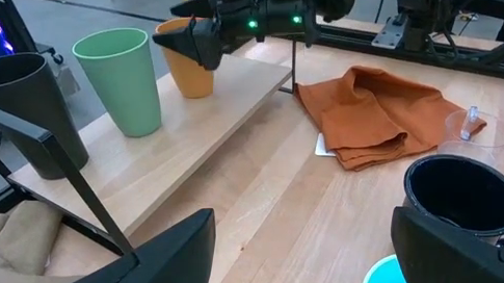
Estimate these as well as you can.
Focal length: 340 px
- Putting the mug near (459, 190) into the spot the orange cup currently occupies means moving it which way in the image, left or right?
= left
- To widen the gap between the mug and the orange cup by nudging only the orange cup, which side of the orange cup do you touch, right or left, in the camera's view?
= right
